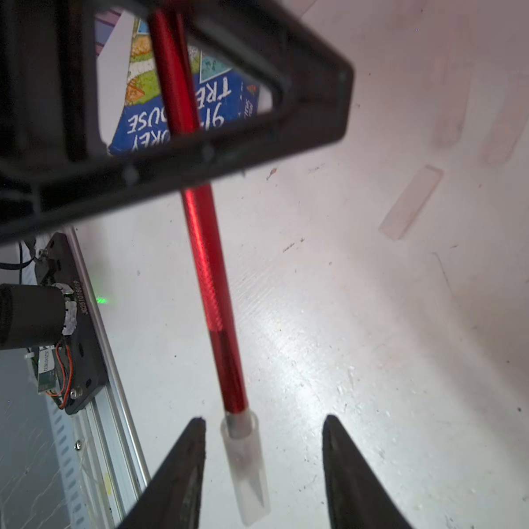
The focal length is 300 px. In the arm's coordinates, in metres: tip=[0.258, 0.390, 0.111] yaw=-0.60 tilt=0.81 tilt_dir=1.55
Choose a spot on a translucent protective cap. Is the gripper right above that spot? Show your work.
Translucent protective cap: pixel (240, 425)
Going straight down, the gripper lands at: (267, 432)
Gap right in the image ≈ -0.001 m
Gap up in the image ≈ 0.005 m
Image right, in the arm's axes = (cos(yaw), sin(yaw)) = (cos(-0.60), sin(-0.60)) = (0.825, -0.565)
Image up, in the arm's axes = (-sin(yaw), cos(yaw)) = (0.565, 0.825)
Move = gap right · image right + gap up · image up = -0.001 · (0.825, -0.565) + 0.005 · (0.565, 0.825) = (0.002, 0.005) m
Goal = tip + move = (0.258, 0.390) + (0.002, 0.005) = (0.260, 0.395) m
Distance to move = √(0.002² + 0.005²) = 0.005 m
Lined up (within 0.02 m)? 0.005 < 0.02, so yes
